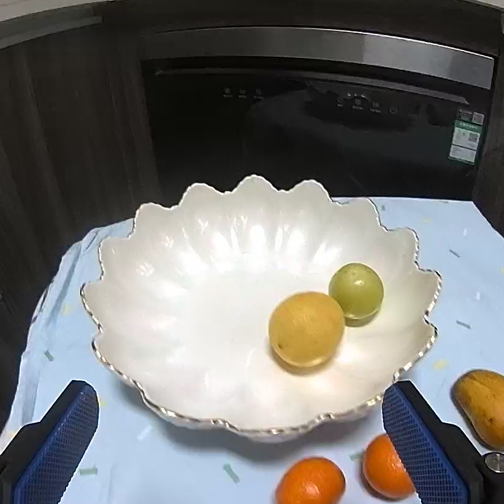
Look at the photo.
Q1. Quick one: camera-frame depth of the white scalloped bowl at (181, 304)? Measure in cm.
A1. 34.6 cm or so.

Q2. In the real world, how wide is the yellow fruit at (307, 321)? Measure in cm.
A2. My estimate is 5.6 cm.

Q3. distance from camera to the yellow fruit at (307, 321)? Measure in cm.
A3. Its depth is about 26.3 cm.

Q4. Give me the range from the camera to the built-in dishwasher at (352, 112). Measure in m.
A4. Around 0.519 m.

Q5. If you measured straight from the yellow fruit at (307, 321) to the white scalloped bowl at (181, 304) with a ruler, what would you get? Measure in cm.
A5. Approximately 13.1 cm.

